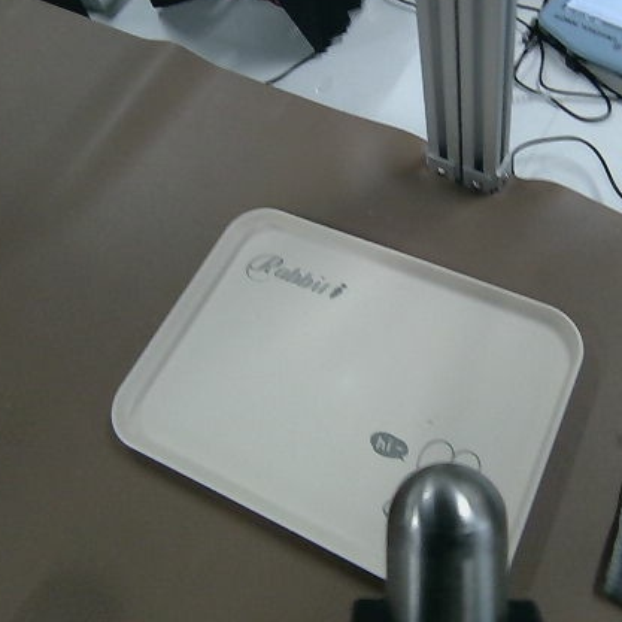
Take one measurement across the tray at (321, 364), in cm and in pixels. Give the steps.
True size ≈ 31.1 cm
Opposite edges: (157, 331), (542, 468)
Size in the image = sqrt((542 - 157)^2 + (468 - 331)^2) = 409 px
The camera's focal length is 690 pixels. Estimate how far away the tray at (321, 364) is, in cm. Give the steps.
Distance = focal length * true size / size in the image = 690 * 31.1 / 409 = 52.5 cm
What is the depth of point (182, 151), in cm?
65.7
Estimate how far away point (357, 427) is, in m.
0.50
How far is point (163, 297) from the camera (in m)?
0.57
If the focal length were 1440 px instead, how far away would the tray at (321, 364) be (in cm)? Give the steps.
Distance = focal length * true size / size in the image = 1440 * 31.1 / 409 = 109.5 cm
